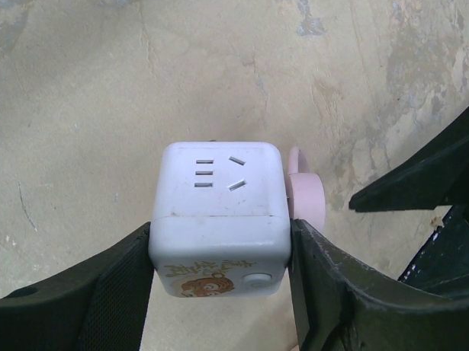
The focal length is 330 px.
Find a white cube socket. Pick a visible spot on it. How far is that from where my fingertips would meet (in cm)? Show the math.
Where the fingertips would meet: at (227, 224), depth ≈ 14.8 cm
White cube socket: at (219, 246), depth ≈ 12.2 cm
Ahead = object depth − fingertip depth = 12.2 − 14.8 = -2.6 cm
Right of the fingertips ≈ -0.2 cm
Down from the fingertips ≈ 0.4 cm
Distance = √(ahead² + right² + down²) = √((-2.6)² + (-0.2)² + 0.4²) = 2.6 cm
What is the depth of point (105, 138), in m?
0.24
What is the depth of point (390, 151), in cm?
33.3
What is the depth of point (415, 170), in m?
0.18
